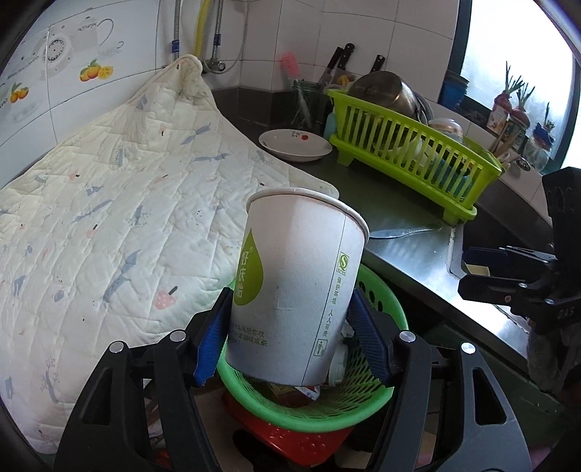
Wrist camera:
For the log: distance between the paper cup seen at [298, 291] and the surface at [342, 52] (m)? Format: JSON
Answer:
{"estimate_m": 0.844}
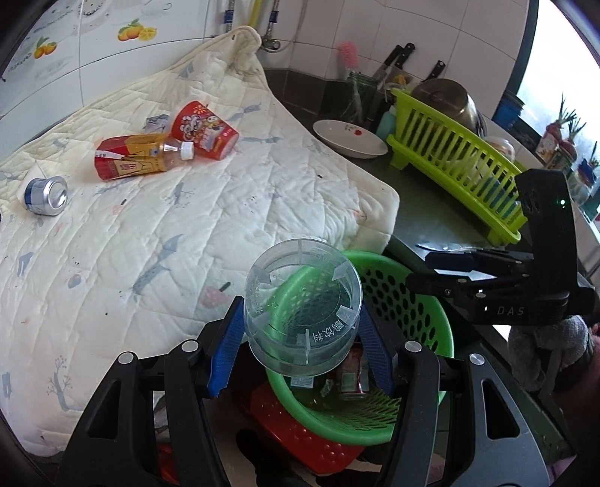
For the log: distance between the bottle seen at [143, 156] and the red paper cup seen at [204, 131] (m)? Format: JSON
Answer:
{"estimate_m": 0.107}
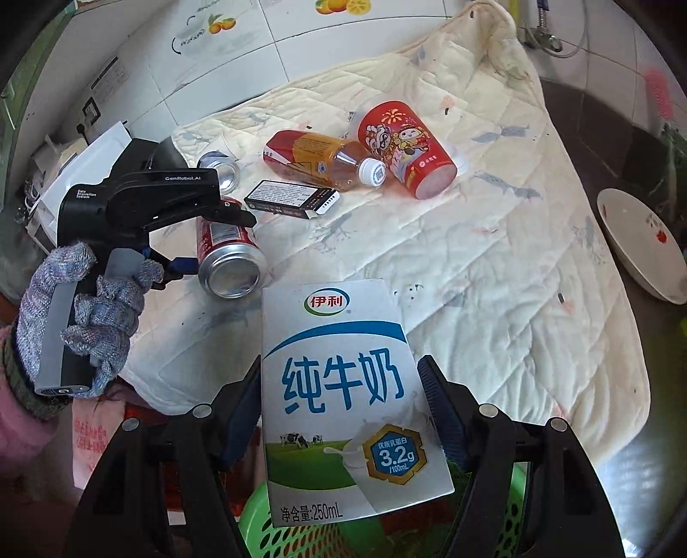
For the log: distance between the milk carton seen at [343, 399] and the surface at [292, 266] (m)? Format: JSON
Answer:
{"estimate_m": 0.186}
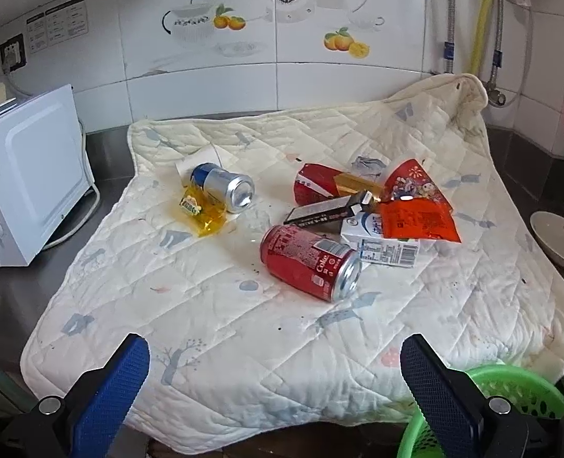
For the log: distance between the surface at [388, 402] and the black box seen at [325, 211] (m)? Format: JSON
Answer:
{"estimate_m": 0.262}
